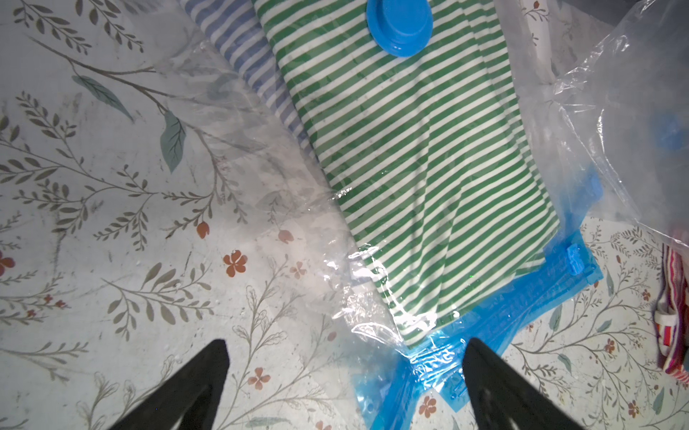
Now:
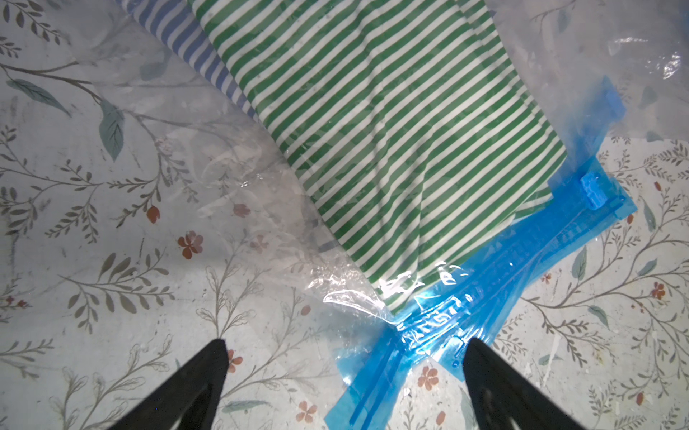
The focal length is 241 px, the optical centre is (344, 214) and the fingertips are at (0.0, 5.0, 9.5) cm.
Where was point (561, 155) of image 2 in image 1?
[555, 227]
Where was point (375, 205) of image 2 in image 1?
[408, 250]
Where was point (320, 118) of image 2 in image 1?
[373, 167]
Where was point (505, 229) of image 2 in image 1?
[507, 285]
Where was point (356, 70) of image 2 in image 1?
[409, 130]
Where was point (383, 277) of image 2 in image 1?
[407, 314]
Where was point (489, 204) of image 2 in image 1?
[498, 261]
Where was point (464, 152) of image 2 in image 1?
[483, 214]
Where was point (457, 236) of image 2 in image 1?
[471, 286]
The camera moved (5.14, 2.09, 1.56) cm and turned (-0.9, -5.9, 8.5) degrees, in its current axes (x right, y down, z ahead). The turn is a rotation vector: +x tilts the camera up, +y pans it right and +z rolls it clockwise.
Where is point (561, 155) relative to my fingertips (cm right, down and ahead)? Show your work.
Same point in image 1: (555, 227)
Lens distortion: small
Without the rotation = (555, 227) rotated by (0.9, 5.9, -8.5) degrees = (603, 188)
Shift in x = 603 - 561 = 42 px
Pixels from centre = 603 - 344 = 259 px
Depth = (focal length * move right - pixels from centre * move ahead) / shift = (241 * 5.14 - 259 * 1.56) / 42 = (1238.74 - 404.04) / 42 = 834.7 / 42 = 19.9 cm
Right of the camera ~ 18.0 cm
Down from the camera ~ -4.5 cm
Offset = (right, down, depth) - fingertips = (18.0, -4.5, 19.9) - (0.0, 5.0, 9.5) = (18.0, -9.5, 10.4) cm
Would the fingertips close on that exact spot? no
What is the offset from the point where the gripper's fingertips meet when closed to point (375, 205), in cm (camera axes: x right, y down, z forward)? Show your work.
Same point in image 1: (408, 250)
Lens distortion: small
Without the rotation = (408, 250) rotated by (0.9, 5.9, -8.5) degrees = (440, 235)
Shift in x = 440 - 375 = 65 px
Pixels from centre = 440 - 344 = 96 px
Depth = (focal length * move right - pixels from centre * move ahead) / shift = (241 * 5.14 - 96 * 1.56) / 65 = (1238.74 - 149.76) / 65 = 1088.98 / 65 = 16.8 cm
Right of the camera = (x - centre x) * depth / focal length = (375 - 344) * 16.8 / 241 = 2.2 cm
Down from the camera = (y - centre y) * depth / focal length = (205 - 214) * 16.8 / 241 = -0.6 cm
Offset = (right, down, depth) - fingertips = (2.2, -0.6, 16.8) - (0.0, 5.0, 9.5) = (2.2, -5.6, 7.3) cm
Would the fingertips close on that exact spot? no
